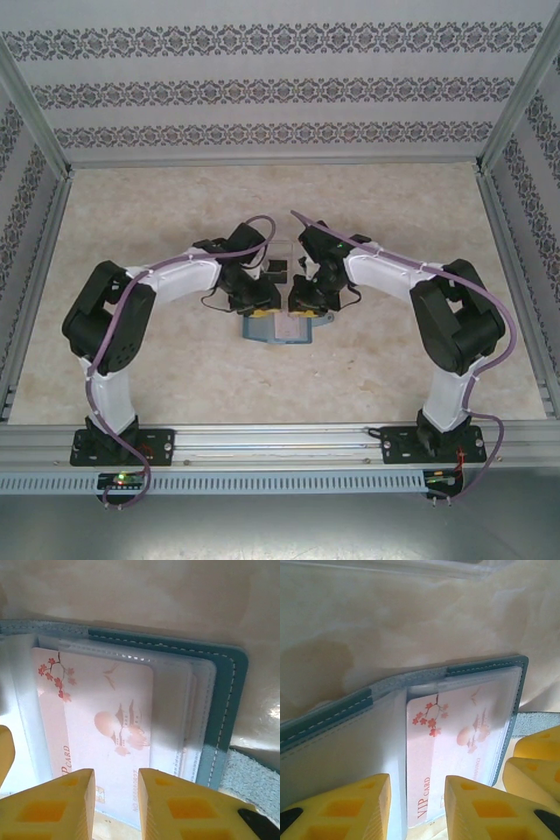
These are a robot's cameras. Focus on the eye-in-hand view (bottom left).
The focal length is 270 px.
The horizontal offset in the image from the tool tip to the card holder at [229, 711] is 0.04 meters right.
